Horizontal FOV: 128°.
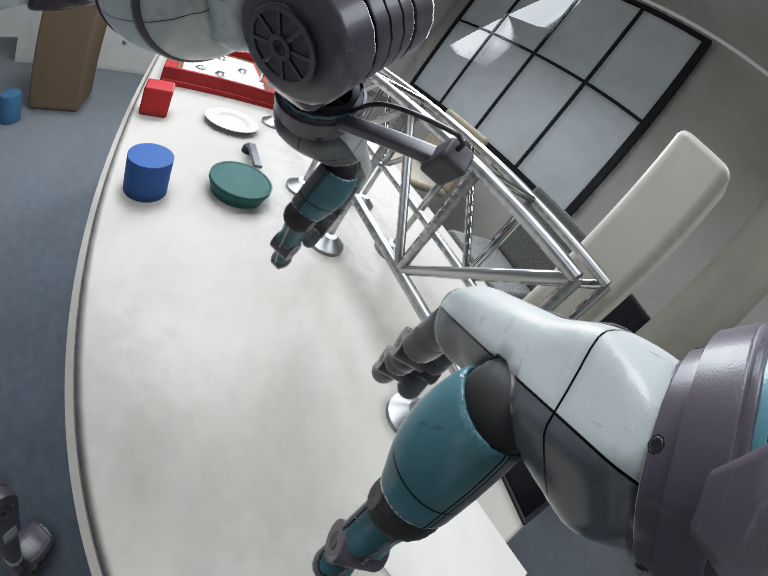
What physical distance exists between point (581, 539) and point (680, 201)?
6.817 feet

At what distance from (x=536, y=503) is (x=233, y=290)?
2.304ft

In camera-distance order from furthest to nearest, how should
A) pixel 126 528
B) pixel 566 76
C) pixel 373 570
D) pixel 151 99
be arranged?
pixel 566 76, pixel 151 99, pixel 126 528, pixel 373 570

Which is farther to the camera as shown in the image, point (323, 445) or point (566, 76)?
point (566, 76)

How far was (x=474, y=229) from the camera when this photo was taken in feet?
9.738

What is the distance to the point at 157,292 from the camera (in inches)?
17.69

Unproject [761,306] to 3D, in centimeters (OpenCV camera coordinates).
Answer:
(235.7, 11.6, 119.8)

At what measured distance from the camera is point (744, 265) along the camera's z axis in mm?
876

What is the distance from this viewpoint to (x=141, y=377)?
0.356 metres

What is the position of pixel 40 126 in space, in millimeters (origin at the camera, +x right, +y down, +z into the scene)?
(-2252, -1059, 1249)

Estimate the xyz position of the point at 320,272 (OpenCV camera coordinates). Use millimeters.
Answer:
(-131, -32, 699)

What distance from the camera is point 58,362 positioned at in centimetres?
77.8

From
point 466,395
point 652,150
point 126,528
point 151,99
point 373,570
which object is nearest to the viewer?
point 466,395

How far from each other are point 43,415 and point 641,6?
422.9 cm

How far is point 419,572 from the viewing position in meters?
0.361

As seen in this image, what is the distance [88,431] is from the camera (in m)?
0.268

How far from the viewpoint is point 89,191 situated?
4.171 feet

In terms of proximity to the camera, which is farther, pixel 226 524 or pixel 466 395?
pixel 226 524

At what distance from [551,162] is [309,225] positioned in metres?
2.650

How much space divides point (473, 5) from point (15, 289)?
445.9 cm

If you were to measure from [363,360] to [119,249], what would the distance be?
470 millimetres

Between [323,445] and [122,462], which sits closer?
[122,462]

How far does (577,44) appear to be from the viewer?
2050 millimetres
